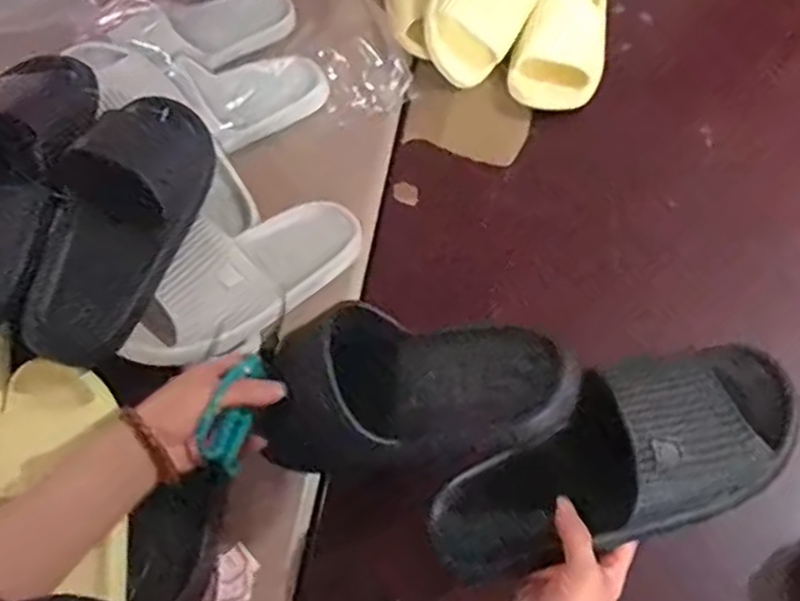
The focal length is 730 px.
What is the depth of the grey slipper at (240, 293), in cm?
68.9
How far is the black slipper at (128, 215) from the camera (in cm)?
64.3
